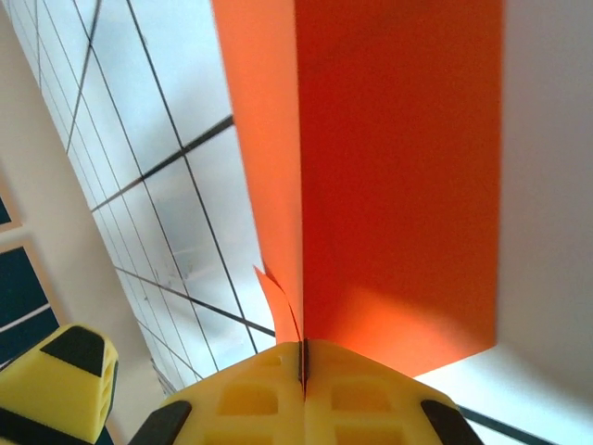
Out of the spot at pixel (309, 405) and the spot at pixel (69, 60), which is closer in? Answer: The spot at pixel (309, 405).
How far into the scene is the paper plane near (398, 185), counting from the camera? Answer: About 8.5 centimeters.
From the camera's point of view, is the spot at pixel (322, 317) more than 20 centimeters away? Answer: No.
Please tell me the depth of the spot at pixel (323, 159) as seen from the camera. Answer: About 9.7 centimeters.
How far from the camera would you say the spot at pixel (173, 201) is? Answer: About 23.4 centimeters.
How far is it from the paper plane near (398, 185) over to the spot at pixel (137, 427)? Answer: About 78.4 centimeters.
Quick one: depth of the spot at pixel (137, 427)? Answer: About 68.4 centimeters.
